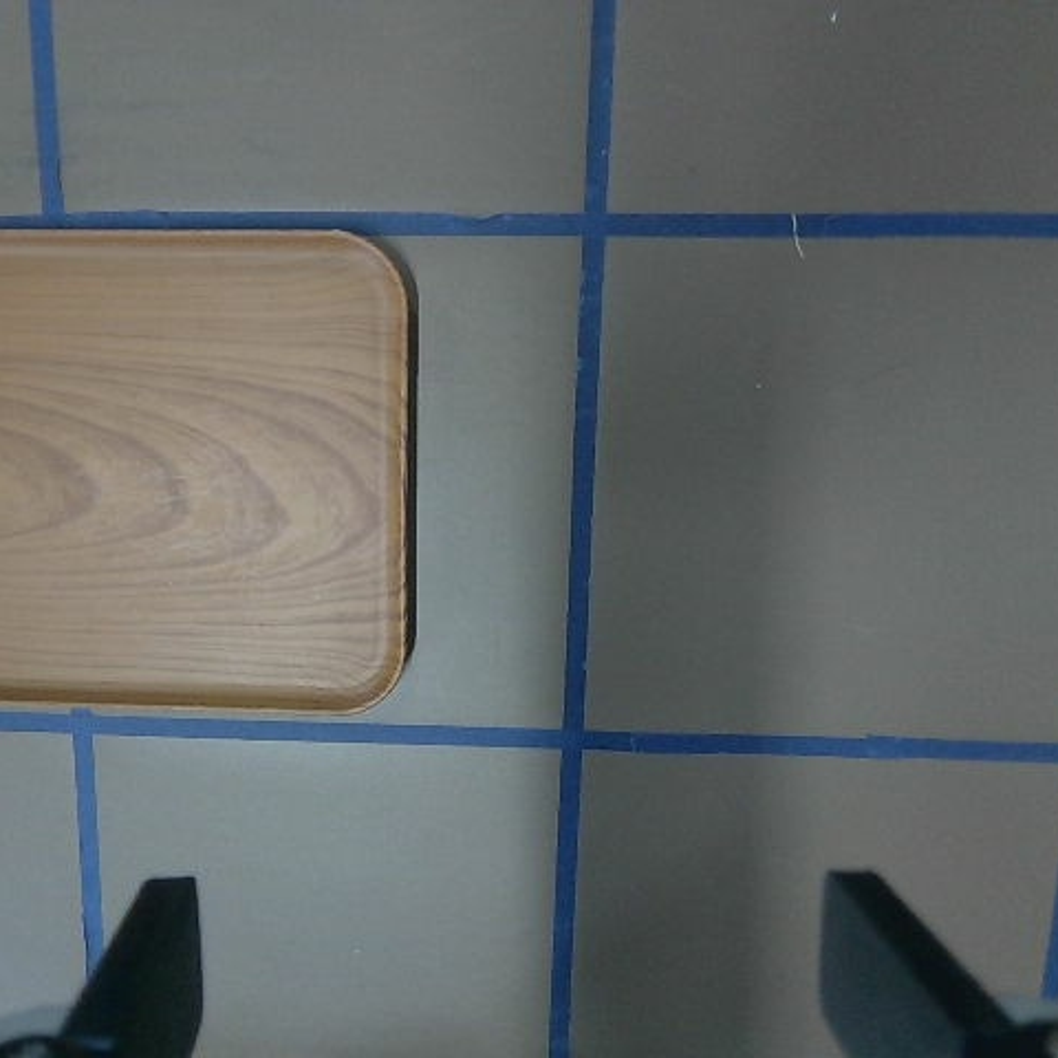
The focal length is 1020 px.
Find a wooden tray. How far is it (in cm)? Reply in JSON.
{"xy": [73, 463], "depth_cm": 48.0}
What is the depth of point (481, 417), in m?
0.466
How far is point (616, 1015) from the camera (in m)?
0.522
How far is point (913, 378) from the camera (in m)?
0.451
